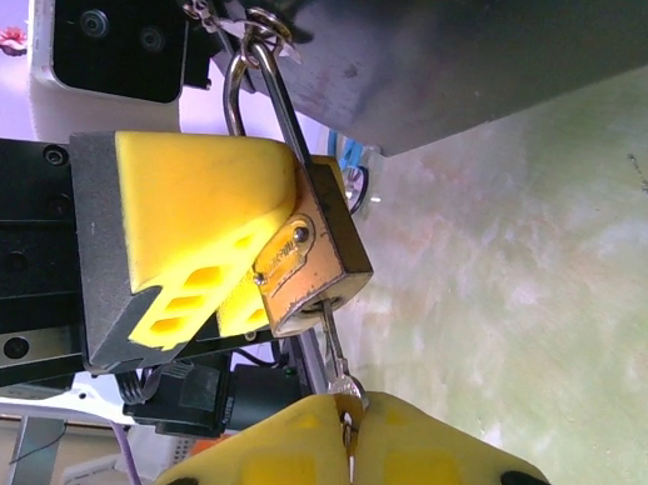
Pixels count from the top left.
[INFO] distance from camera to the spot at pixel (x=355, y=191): 41.4 cm
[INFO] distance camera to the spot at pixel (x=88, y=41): 14.8 cm
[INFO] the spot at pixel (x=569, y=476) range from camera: 14.7 cm
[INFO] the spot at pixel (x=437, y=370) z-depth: 23.7 cm
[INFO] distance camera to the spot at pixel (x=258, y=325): 14.5 cm
